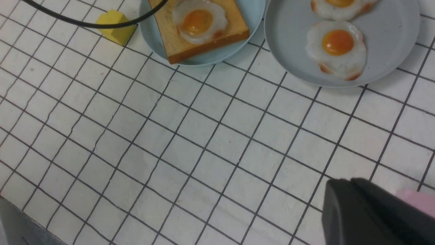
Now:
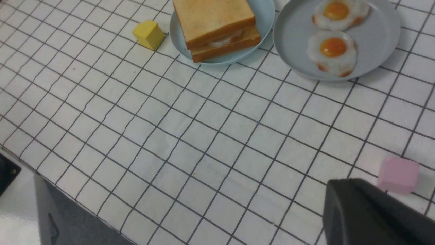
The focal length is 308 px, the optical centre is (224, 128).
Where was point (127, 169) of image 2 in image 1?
[101, 195]
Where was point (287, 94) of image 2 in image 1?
[284, 103]
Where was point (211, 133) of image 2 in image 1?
[196, 151]
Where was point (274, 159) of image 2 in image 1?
[270, 184]
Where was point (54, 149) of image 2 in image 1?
[17, 168]
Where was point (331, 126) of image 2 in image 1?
[337, 144]
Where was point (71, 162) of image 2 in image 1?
[38, 185]
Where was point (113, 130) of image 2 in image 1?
[82, 146]
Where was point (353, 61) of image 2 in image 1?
[362, 61]
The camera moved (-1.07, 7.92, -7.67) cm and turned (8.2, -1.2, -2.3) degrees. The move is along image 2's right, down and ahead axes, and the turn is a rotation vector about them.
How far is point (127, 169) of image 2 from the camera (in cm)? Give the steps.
Same point in image 1: (101, 195)
Lens distortion: small
Without the rotation = (101, 195) rotated by (-8.2, 1.2, 2.3) degrees = (100, 237)
Shift in y = 237 - 169 = 68 px
Pixels from centre = 237 - 128 = 109 px
Depth = (focal length · move down - pixels from centre · move ahead) / shift = (308 · 7.92 - 109 · (-7.67)) / 68 = (2439.36 - (-836.03)) / 68 = 3275.39 / 68 = 48.2 cm
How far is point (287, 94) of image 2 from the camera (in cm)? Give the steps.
Same point in image 1: (284, 103)
Lens distortion: small
Without the rotation = (284, 103) rotated by (-8.2, 1.2, 2.3) degrees = (291, 150)
Shift in y = 150 - 94 = 56 px
Pixels from centre = 150 - 128 = 22 px
Depth = (focal length · move down - pixels from centre · move ahead) / shift = (308 · 7.92 - 22 · (-7.67)) / 56 = (2439.36 - (-168.74)) / 56 = 2608.1 / 56 = 46.6 cm
